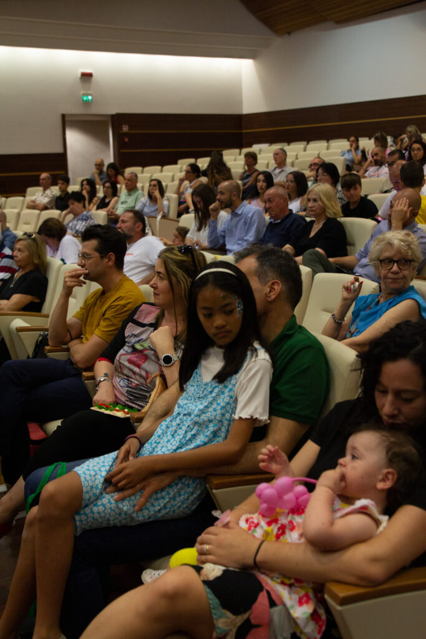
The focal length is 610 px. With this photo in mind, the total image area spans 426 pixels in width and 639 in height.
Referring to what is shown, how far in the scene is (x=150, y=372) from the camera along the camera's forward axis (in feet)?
7.70

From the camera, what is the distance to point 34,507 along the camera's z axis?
1.74 meters

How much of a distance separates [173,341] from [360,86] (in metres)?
11.5

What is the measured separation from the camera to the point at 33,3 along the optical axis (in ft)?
37.0

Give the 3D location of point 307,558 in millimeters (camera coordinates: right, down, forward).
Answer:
(194, 492, 1247)

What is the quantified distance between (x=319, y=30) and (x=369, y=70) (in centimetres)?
170

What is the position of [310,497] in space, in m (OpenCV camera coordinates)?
(0.21, 0.39, 1.34)

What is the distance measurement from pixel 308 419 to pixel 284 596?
20.6 inches

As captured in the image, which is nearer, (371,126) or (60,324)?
(60,324)

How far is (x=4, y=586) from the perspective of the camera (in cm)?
208

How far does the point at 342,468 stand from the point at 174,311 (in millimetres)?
1173

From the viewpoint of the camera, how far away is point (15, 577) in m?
1.69

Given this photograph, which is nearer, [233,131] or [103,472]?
[103,472]

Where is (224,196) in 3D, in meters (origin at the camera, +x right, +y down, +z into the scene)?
(0.10, -1.05, 5.16)

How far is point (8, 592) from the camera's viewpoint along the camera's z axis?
6.74 feet

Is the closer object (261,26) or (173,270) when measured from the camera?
(173,270)

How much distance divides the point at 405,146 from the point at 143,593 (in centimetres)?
714

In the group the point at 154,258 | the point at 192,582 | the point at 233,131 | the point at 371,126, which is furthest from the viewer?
the point at 233,131

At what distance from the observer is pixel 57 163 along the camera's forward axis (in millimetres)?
13500

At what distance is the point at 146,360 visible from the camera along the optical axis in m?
2.37

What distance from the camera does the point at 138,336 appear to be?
2.46 meters

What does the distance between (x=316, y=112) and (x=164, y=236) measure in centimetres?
805

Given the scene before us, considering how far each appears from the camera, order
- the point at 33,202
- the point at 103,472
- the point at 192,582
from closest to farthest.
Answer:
the point at 192,582 < the point at 103,472 < the point at 33,202
